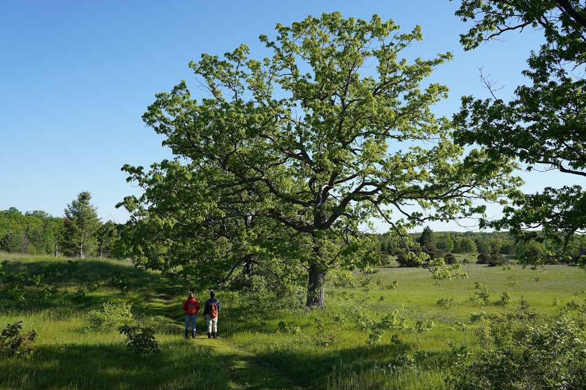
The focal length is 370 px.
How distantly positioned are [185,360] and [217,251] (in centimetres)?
768

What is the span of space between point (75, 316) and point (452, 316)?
2197 centimetres

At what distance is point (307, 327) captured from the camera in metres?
16.4

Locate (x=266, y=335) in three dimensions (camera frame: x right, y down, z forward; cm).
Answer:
(-111, 582, 1538)

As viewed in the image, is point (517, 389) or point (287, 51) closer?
point (517, 389)

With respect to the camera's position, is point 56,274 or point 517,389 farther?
point 56,274

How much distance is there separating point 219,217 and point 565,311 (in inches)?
545

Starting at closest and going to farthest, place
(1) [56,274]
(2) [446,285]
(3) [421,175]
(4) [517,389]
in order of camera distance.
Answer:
(4) [517,389] < (3) [421,175] < (1) [56,274] < (2) [446,285]

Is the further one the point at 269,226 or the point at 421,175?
the point at 269,226

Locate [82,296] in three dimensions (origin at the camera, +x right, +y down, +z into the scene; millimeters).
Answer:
(-12359, 5950, 21670)

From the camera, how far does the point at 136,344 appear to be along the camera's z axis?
1064cm

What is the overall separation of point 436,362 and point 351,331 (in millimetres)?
5247

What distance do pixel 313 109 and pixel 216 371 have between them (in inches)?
458

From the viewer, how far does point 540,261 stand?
344 inches

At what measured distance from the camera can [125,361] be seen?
10.1 metres

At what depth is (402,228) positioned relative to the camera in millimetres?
16060

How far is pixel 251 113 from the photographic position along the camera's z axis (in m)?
16.5

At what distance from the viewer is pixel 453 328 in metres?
15.4

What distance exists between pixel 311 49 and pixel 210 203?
880 cm

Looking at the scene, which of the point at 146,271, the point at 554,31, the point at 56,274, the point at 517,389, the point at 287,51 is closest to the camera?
the point at 517,389

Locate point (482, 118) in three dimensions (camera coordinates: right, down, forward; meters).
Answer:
(4.52, -1.83, 8.94)

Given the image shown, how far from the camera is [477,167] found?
8831 mm

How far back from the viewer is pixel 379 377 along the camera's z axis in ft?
30.3
